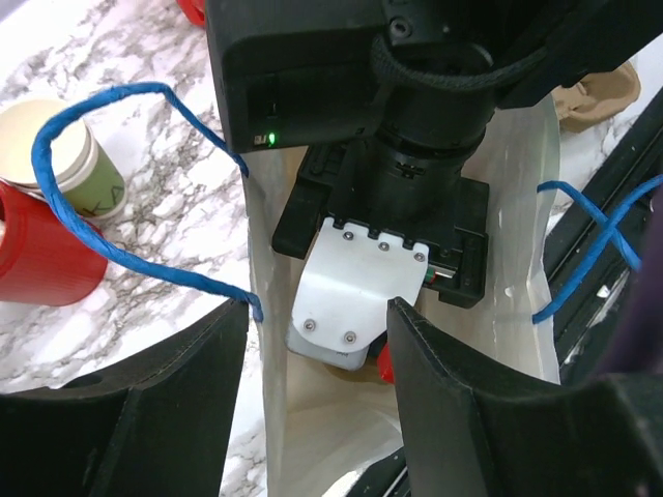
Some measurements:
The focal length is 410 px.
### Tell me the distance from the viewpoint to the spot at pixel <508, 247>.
24 centimetres

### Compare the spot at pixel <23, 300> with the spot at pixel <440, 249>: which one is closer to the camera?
the spot at pixel <440, 249>

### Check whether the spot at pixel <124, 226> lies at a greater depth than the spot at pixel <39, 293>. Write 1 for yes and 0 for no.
1

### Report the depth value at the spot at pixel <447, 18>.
13 centimetres

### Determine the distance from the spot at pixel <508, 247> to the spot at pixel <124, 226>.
43 centimetres

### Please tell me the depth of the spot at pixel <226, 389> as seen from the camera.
12 centimetres

